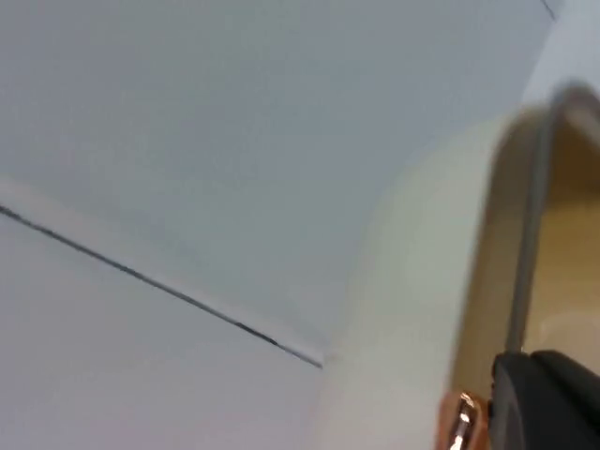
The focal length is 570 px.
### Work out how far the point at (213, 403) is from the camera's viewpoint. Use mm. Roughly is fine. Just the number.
435

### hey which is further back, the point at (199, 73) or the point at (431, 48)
point at (431, 48)

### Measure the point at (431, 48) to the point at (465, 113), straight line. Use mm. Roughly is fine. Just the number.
75

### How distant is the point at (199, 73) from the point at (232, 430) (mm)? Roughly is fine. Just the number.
269

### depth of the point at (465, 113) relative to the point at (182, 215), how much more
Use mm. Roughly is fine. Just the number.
146

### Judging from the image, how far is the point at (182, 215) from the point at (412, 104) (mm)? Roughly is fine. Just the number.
222

